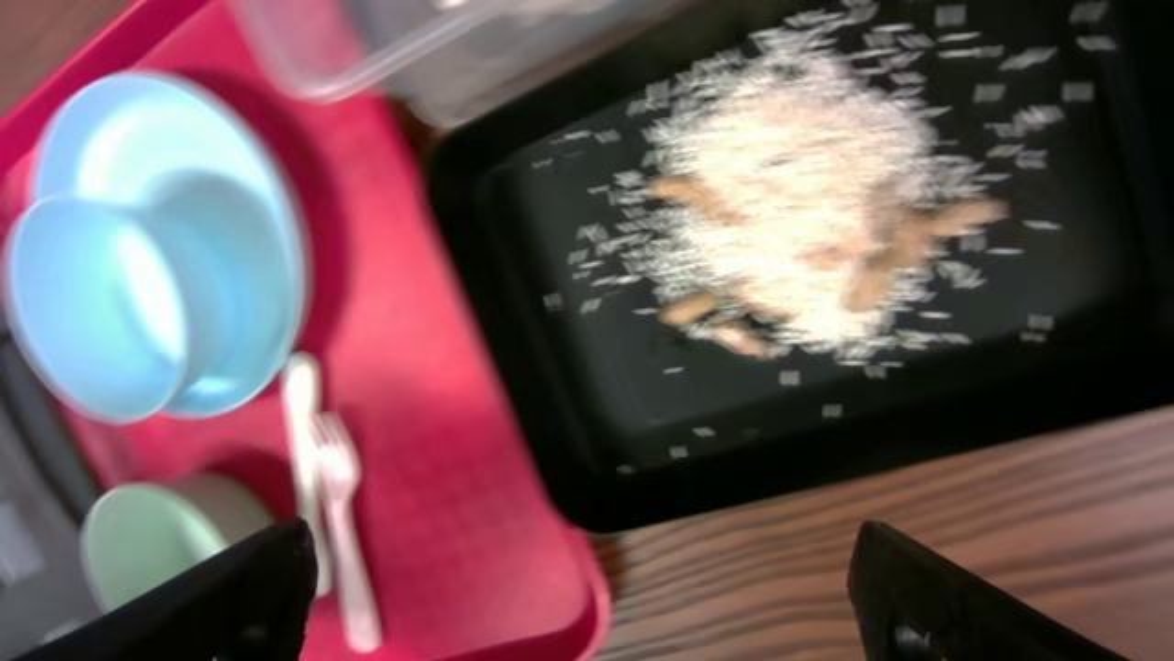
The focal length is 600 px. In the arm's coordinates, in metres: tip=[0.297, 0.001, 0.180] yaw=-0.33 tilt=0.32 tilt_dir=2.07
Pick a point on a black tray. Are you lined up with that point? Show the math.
Black tray: pixel (637, 470)
Spot straight below the gripper: (681, 323)
Gap right in the picture ≈ -0.020 m
Gap up in the picture ≈ -0.075 m
Picture right, in the arm's axes = (cos(yaw), sin(yaw)) = (cos(-0.33), sin(-0.33)) = (0.946, -0.324)
Picture up, in the arm's axes = (-sin(yaw), cos(yaw)) = (0.324, 0.946)
Move = gap right × picture right + gap up × picture up = -0.020 × (0.946, -0.324) + (-0.075) × (0.324, 0.946) = (-0.043, -0.064) m
Target = tip + move = (0.297, 0.001) + (-0.043, -0.064) = (0.254, -0.063) m
Length of the move = √((-0.043)² + (-0.064)²) = 0.077 m
Lined up (within 0.02 m)? 0.077 ≥ 0.02, so no
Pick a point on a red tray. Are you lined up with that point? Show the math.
Red tray: pixel (490, 588)
Spot straight below the gripper: (681, 323)
Gap right in the picture ≈ -0.101 m
Gap up in the picture ≈ -0.157 m
Picture right, in the arm's axes = (cos(yaw), sin(yaw)) = (cos(-0.33), sin(-0.33)) = (0.946, -0.324)
Picture up, in the arm's axes = (-sin(yaw), cos(yaw)) = (0.324, 0.946)
Move = gap right × picture right + gap up × picture up = -0.101 × (0.946, -0.324) + (-0.157) × (0.324, 0.946) = (-0.146, -0.116) m
Target = tip + move = (0.297, 0.001) + (-0.146, -0.116) = (0.151, -0.115) m
Length of the move = √((-0.146)² + (-0.116)²) = 0.186 m
Lined up (within 0.02 m)? 0.186 ≥ 0.02, so no
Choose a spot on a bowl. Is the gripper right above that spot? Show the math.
Bowl: pixel (156, 529)
Spot straight below the gripper: (681, 323)
Gap right in the picture ≈ -0.326 m
Gap up in the picture ≈ -0.151 m
Picture right, in the arm's axes = (cos(yaw), sin(yaw)) = (cos(-0.33), sin(-0.33)) = (0.946, -0.324)
Picture up, in the arm's axes = (-sin(yaw), cos(yaw)) = (0.324, 0.946)
Move = gap right × picture right + gap up × picture up = -0.326 × (0.946, -0.324) + (-0.151) × (0.324, 0.946) = (-0.357, -0.037) m
Target = tip + move = (0.297, 0.001) + (-0.357, -0.037) = (-0.060, -0.036) m
Length of the move = √((-0.357)² + (-0.037)²) = 0.359 m
Lined up (within 0.02 m)? 0.359 ≥ 0.02, so no
